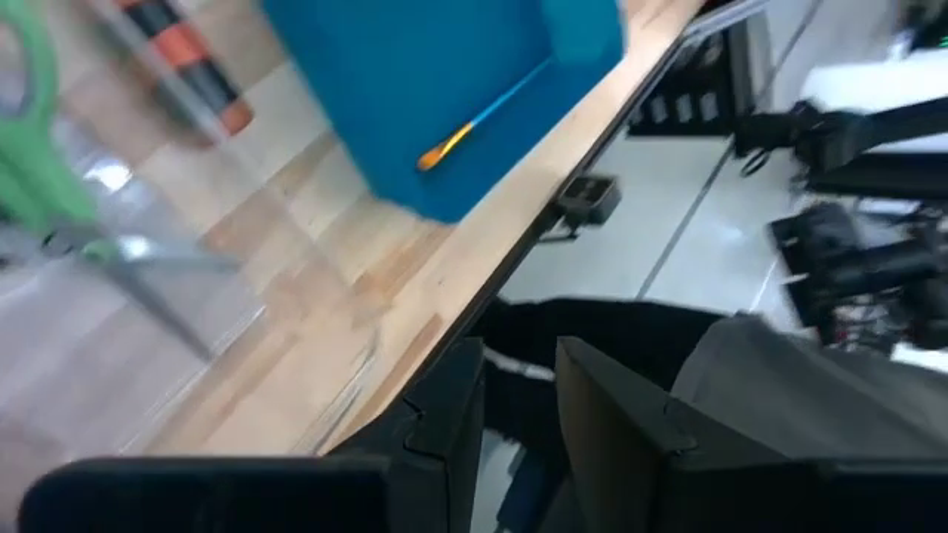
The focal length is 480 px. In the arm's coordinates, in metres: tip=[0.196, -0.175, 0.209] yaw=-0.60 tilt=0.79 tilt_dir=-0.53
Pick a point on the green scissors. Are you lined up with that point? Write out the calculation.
Green scissors: pixel (48, 202)
Where the gripper would land if lowered straight down: (208, 223)
Error right in the image ≈ -0.064 m
Error up in the image ≈ 0.023 m
Image right, in the arm's axes = (cos(yaw), sin(yaw)) = (cos(-0.60), sin(-0.60)) = (0.825, -0.565)
Image up, in the arm's axes = (-sin(yaw), cos(yaw)) = (0.565, 0.825)
Move = error right * image right + error up * image up = -0.064 * (0.825, -0.565) + 0.023 * (0.565, 0.825) = (-0.040, 0.055) m
Goal = tip + move = (0.196, -0.175) + (-0.040, 0.055) = (0.156, -0.120) m
Distance to move = sqrt((-0.040)^2 + 0.055^2) = 0.068 m
Lined up (within 0.02 m)? 0.068 >= 0.02, so no
